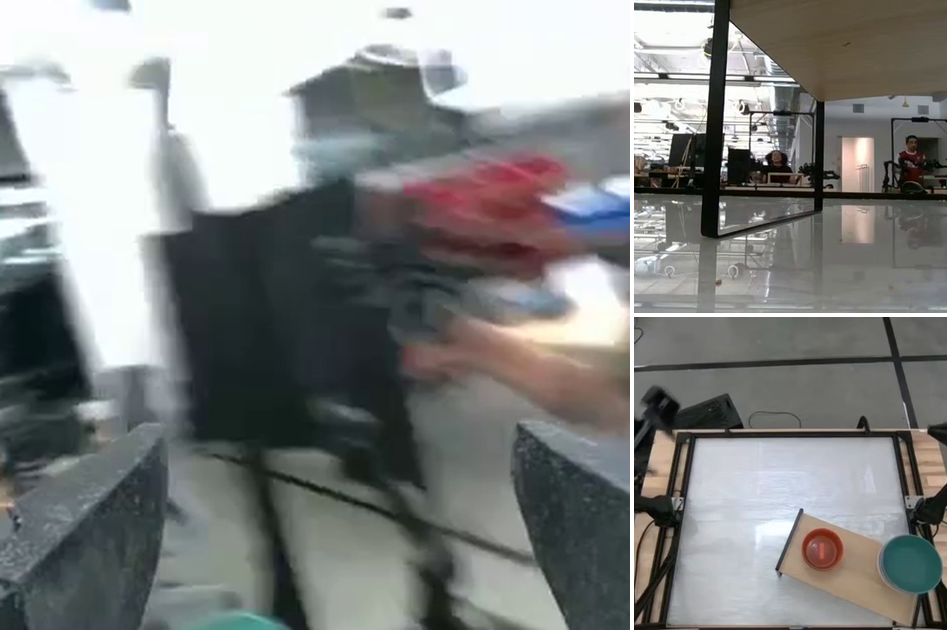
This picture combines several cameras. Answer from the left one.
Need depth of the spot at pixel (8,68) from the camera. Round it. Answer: Approx. 2.7 m.
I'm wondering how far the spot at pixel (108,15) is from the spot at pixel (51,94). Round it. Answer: Approx. 0.4 m.
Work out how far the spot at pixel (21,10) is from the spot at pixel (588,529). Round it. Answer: Approx. 3.1 m.
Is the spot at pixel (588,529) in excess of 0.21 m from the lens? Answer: No.
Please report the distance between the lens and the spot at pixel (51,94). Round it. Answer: Approx. 2.7 m.
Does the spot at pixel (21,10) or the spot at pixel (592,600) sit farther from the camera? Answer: The spot at pixel (21,10).
